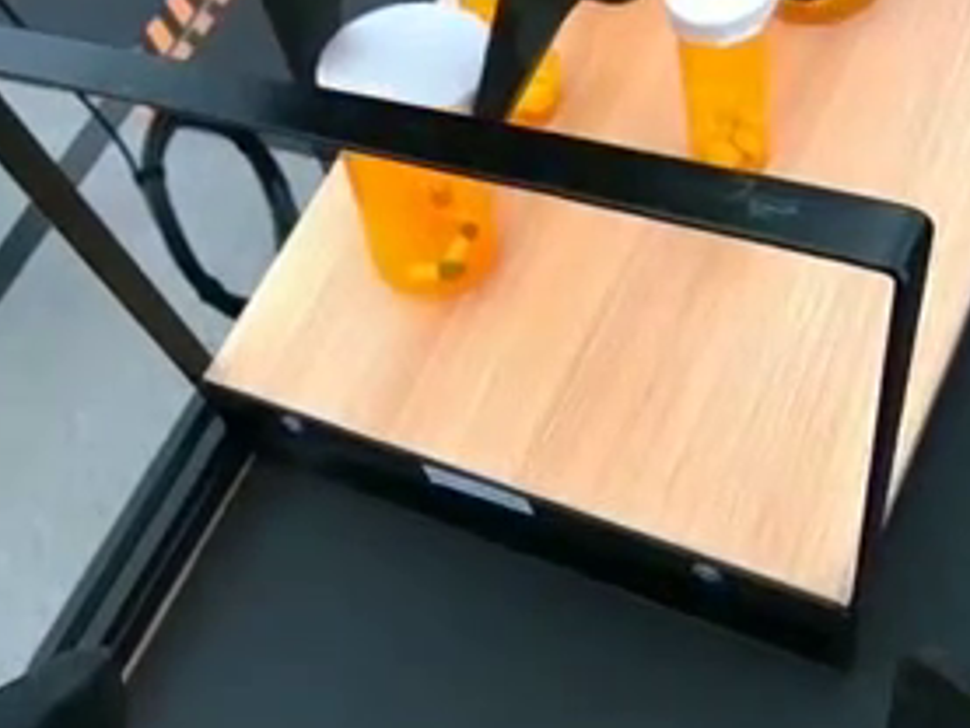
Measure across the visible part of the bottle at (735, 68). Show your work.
Real size ≈ 2.3 cm
Opposite edges: (681, 66), (768, 70)
Size in the image = √((768 - 681)² + (70 - 66)²) = 87 px
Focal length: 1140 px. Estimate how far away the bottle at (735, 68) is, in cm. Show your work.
Depth = focal length · real size / size in the image = 1140 · 2.3 / 87 = 30.1 cm
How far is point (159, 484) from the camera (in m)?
0.368
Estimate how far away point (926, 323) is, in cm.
28.5
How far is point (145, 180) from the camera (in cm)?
130.6
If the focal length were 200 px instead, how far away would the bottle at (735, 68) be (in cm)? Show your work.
Depth = focal length · real size / size in the image = 200 · 2.3 / 87 = 5.3 cm
